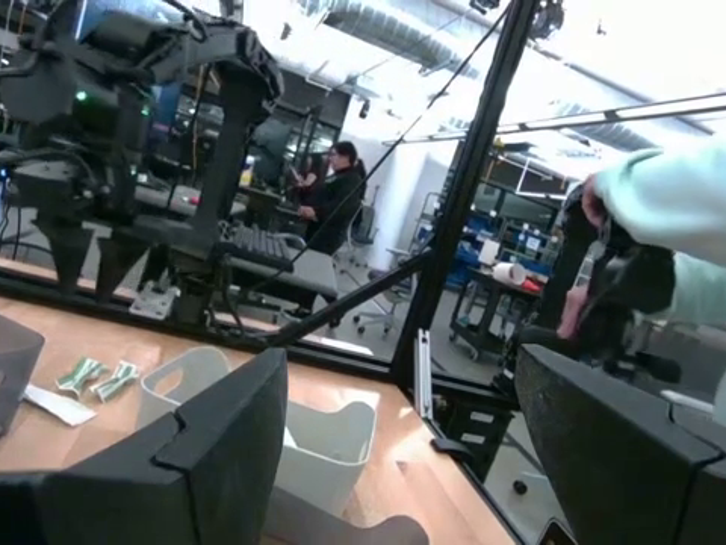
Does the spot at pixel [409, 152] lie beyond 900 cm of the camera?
no
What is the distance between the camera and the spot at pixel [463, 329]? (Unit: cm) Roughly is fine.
473
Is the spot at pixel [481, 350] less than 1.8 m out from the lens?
no
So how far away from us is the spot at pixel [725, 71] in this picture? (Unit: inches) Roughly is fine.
153
